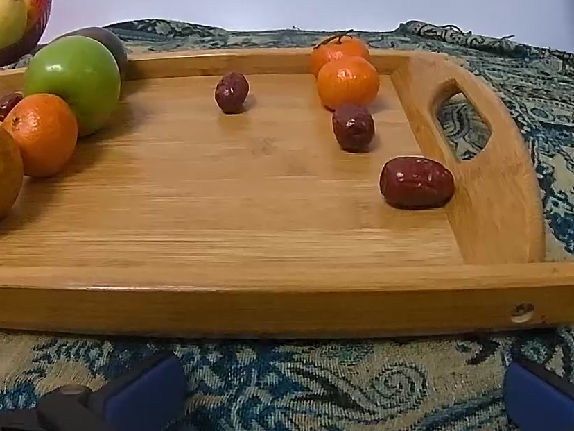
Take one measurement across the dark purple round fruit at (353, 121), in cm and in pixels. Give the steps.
Real size: about 2.5 cm
Opposite edges: (353, 104), (353, 152)
Size in pixels = 152 - 104 = 48 px
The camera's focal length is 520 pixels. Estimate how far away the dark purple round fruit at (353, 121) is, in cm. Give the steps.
Distance = focal length * real size / size in pixels = 520 * 2.5 / 48 = 27.1 cm
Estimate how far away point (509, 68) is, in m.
0.47
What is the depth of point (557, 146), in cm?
29.7
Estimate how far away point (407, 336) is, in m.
0.17
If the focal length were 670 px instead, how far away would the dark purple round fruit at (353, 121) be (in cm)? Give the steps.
Distance = focal length * real size / size in pixels = 670 * 2.5 / 48 = 34.9 cm
